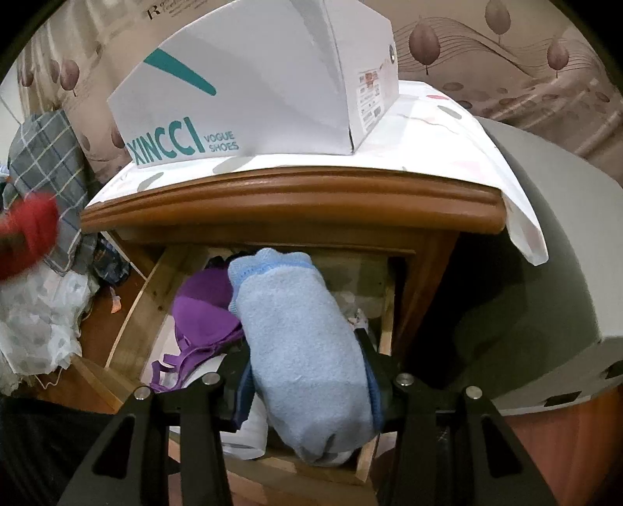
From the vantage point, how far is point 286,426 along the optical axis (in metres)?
0.071

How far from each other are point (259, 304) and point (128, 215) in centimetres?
18.1

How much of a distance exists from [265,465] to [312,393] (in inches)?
5.88

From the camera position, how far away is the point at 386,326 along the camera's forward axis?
21.9 centimetres

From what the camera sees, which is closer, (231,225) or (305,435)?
(305,435)

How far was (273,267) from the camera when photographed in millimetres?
110

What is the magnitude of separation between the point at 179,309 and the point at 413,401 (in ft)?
0.982

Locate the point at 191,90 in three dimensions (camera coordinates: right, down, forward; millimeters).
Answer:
(-78, -120, 114)

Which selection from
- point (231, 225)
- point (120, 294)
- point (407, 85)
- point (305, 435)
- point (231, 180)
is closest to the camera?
point (305, 435)

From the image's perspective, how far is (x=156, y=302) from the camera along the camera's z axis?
0.345 metres

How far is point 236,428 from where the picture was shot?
0.064 m

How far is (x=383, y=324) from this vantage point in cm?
22.3

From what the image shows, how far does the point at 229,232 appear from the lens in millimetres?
209

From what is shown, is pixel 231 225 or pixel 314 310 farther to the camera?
pixel 231 225

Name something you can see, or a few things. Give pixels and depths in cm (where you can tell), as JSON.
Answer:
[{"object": "white XINCCI shoe box", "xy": [252, 85], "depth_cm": 10.0}, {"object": "purple bra", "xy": [202, 323], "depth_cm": 26.3}, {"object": "plaid cloth", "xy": [43, 167]}, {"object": "folded light-blue fleecy garment", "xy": [300, 350], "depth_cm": 8.5}, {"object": "open wooden drawer", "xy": [132, 323], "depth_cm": 29.4}]

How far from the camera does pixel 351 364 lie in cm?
8.3

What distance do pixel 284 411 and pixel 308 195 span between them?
103 mm

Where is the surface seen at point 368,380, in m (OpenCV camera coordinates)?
(0.023, 0.043, 0.082)
